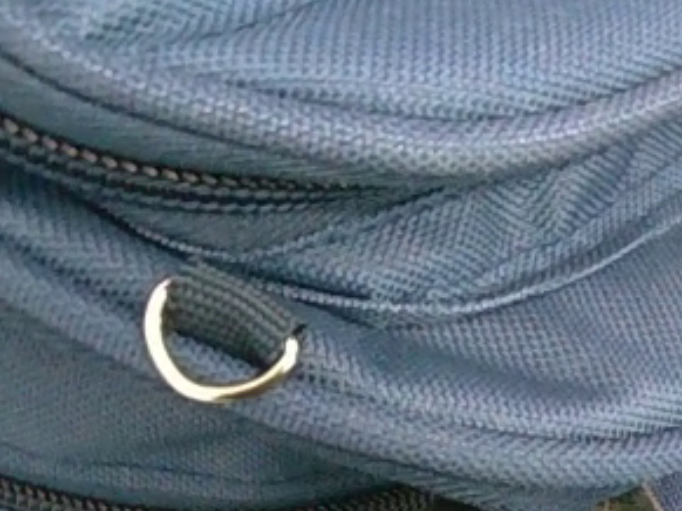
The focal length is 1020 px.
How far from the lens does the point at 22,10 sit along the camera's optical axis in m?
0.091

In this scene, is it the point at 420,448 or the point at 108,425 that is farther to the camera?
the point at 108,425

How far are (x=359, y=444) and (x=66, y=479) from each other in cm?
4.2

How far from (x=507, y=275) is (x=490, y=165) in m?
0.015

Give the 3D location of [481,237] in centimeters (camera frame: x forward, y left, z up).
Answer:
(10.4, -1.5, 0.2)

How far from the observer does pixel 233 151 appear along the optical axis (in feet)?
0.301

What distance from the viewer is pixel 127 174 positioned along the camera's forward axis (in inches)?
3.72

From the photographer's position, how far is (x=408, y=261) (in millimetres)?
101

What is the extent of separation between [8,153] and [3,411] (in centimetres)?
3.6

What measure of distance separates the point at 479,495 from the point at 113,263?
0.040 metres

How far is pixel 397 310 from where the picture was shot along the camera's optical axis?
10.0 cm

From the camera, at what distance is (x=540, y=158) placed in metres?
0.098

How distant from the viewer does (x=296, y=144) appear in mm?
91

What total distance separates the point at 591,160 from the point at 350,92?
0.032m

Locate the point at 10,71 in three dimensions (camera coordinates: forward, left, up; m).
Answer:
(0.091, 0.026, 0.015)

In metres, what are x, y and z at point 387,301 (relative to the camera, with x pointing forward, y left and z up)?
(0.100, -0.005, -0.004)

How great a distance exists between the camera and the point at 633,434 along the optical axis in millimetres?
100

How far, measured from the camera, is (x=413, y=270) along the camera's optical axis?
101 mm

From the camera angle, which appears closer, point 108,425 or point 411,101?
point 411,101

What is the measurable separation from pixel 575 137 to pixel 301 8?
0.029 metres
